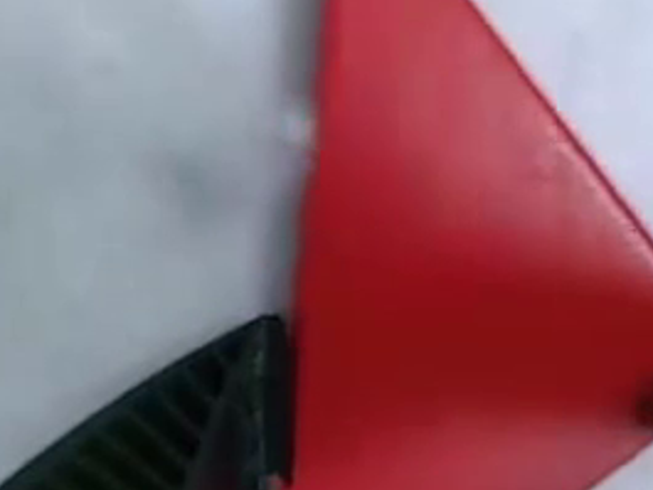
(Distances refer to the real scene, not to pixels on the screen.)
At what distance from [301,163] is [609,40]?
1.41 inches

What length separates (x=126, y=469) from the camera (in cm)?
10.3

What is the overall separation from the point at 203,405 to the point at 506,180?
0.04 m

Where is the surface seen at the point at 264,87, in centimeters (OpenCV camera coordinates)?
(-0.7, -1.7, 11.9)

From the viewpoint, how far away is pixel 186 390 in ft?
0.37

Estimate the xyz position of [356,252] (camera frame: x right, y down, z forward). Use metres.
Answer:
(0.003, 0.001, 0.118)

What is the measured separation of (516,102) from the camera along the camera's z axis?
0.374 ft

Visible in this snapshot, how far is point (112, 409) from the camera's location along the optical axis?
0.11 m

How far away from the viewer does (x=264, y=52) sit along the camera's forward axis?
4.63 inches

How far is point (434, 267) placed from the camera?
0.390 feet

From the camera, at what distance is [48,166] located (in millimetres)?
120

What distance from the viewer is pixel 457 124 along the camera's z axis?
114mm

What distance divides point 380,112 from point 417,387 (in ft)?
0.10

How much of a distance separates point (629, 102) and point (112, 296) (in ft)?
0.20

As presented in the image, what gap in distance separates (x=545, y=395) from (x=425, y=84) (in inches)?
1.48

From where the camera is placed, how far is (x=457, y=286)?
120 millimetres

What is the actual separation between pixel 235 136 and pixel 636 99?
4.4cm

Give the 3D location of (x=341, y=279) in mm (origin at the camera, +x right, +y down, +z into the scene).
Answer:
(2, 4, 119)
